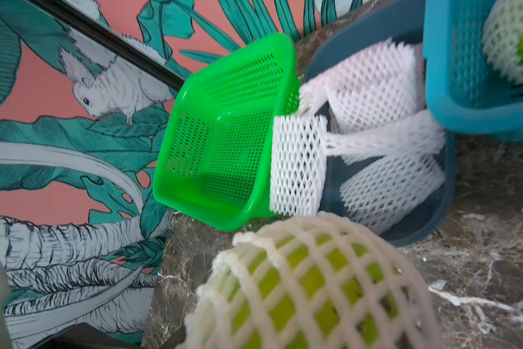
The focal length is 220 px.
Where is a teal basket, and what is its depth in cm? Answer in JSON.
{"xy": [468, 110], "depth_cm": 13.8}
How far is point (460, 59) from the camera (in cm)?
17.1
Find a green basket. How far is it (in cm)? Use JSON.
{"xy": [211, 180], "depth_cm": 51.4}
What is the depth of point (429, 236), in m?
0.23
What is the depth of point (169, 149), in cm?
49.7
